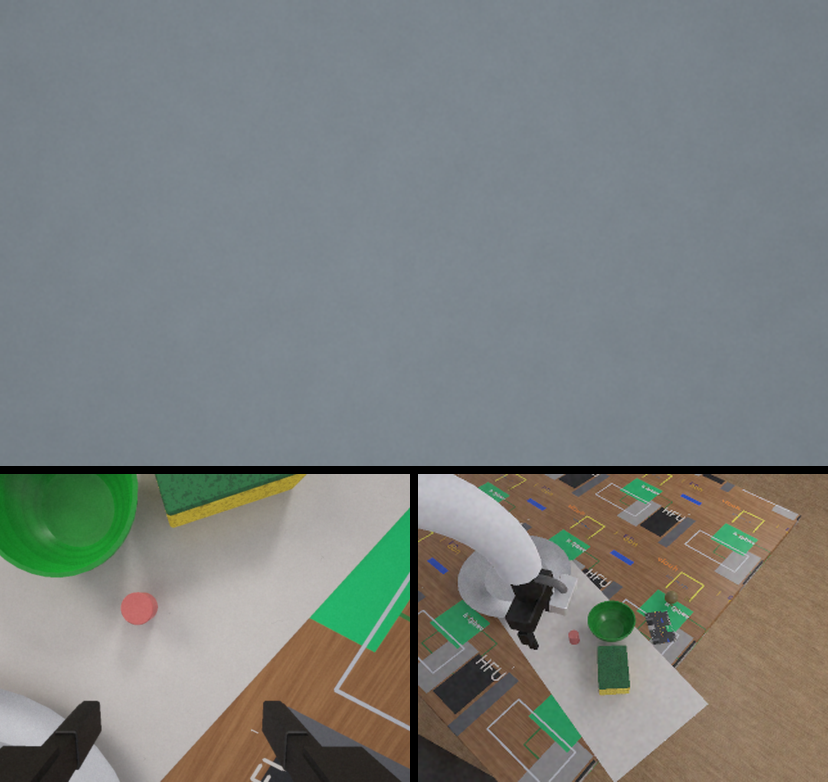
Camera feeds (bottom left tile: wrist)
Quick one: depth of the bowl near x=53, y=519?
Approx. 171 mm
Assess if the cylinder near x=138, y=607 is at a larger distance from the camera than point x=335, y=637.
No
what depth is point x=68, y=487 at
Approx. 169 mm
Determine the distance from the cylinder near x=138, y=607 to the bowl near x=53, y=519.
Approx. 95 mm
Compute the depth of point x=202, y=669 in camera coordinates.
Approx. 199 mm
I want to know how far point x=335, y=637 is from point x=327, y=650.
Approx. 11 mm
Please determine how far apart point x=387, y=494 and point x=205, y=627 are.
Approx. 160 mm
Give me the direct distance from point x=45, y=660 to point x=68, y=487.
Approx. 133 mm
